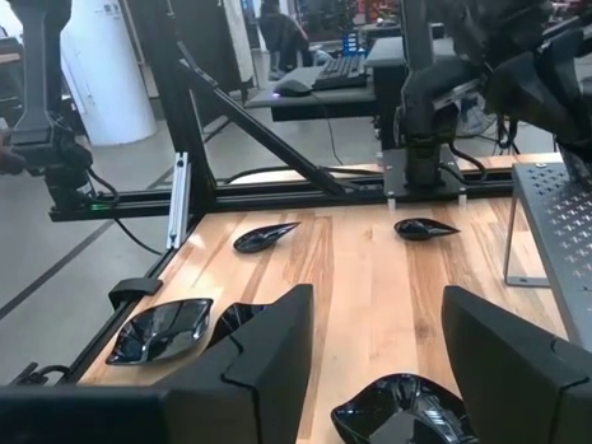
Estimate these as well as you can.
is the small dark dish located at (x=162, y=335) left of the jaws Yes
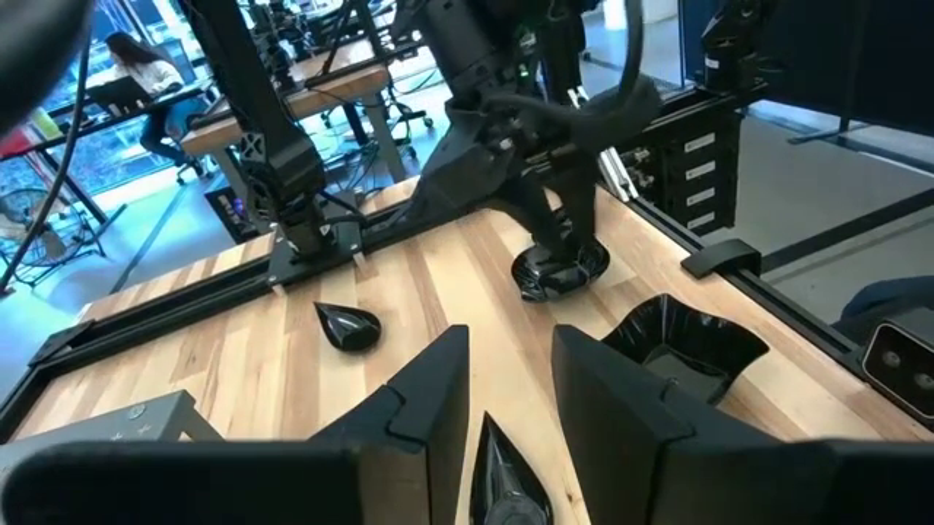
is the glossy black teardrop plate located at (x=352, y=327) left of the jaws Yes
